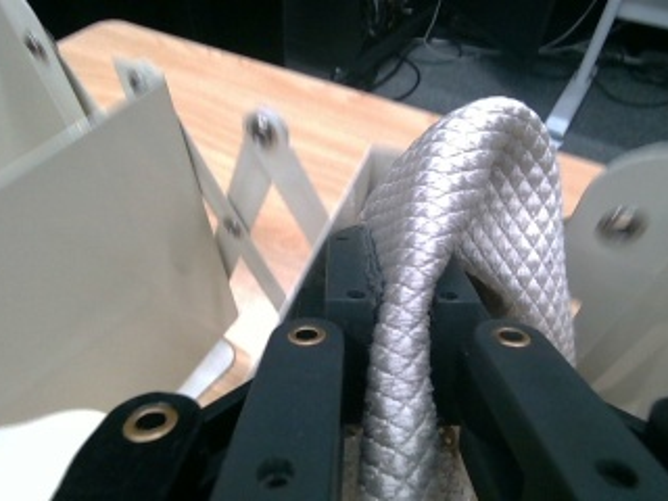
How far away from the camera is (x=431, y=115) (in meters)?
0.379

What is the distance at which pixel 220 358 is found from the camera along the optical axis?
243mm

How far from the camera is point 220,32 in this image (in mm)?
1340

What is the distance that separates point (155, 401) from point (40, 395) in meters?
0.103

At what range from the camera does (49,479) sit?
0.209 metres

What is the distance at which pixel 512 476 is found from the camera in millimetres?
60

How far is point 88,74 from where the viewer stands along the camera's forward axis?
17.31 inches

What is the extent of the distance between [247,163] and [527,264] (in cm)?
8.7

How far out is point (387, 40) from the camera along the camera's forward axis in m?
1.551

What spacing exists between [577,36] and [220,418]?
6.185ft

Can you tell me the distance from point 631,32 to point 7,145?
2.036m

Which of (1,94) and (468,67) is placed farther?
(468,67)

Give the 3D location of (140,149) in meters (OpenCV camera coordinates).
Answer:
(-0.057, -0.030, 0.135)

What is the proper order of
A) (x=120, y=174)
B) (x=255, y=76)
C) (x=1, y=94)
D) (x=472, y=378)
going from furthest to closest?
1. (x=255, y=76)
2. (x=1, y=94)
3. (x=120, y=174)
4. (x=472, y=378)

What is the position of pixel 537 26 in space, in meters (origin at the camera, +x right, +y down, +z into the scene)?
(0.603, -0.665, 1.318)

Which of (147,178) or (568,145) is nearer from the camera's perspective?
(147,178)

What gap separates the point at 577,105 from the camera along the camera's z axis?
1408mm

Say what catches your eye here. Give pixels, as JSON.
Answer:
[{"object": "white braided rope", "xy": [468, 241]}]
